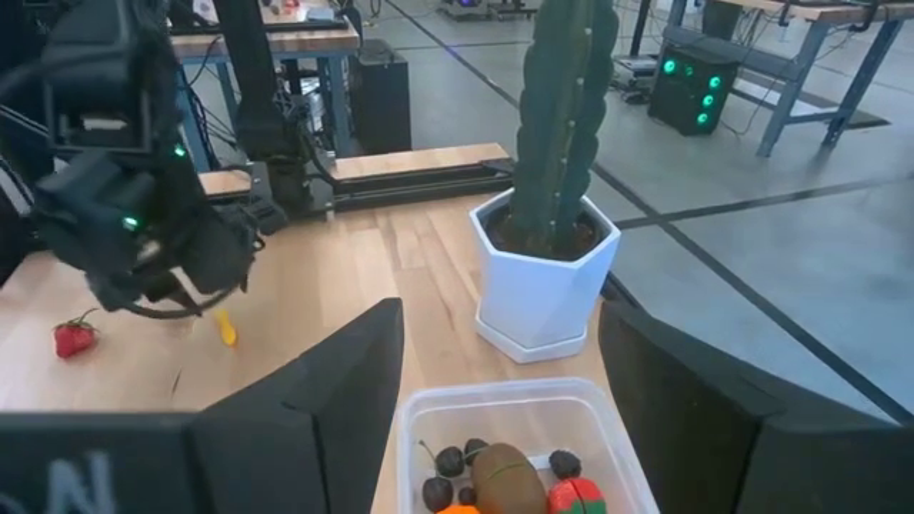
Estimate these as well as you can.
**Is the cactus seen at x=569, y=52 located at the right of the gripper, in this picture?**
Yes

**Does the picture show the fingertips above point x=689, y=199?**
No.

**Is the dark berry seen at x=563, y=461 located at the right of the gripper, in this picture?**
Yes

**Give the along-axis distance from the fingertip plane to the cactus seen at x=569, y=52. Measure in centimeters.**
27.1 cm from the fingertips.

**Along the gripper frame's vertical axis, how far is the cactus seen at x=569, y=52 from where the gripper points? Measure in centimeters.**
It's 7.6 cm up.

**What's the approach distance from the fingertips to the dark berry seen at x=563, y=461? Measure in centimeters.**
About 19.4 cm, forward only.

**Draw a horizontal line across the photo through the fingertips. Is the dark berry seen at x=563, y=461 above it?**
No.

